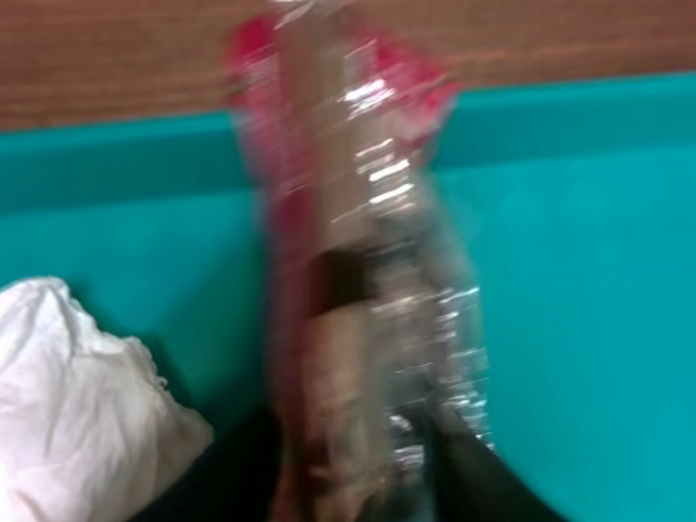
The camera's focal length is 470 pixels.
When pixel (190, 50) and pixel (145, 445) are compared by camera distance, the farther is pixel (190, 50).
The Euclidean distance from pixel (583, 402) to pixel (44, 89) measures 16.1 cm.
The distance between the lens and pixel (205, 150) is 10.9 cm.
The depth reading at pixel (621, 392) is 11.7 cm.
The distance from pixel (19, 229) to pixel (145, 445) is 6.2 cm.
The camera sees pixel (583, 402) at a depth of 11.7 cm.
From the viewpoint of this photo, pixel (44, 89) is 12.4 cm away.
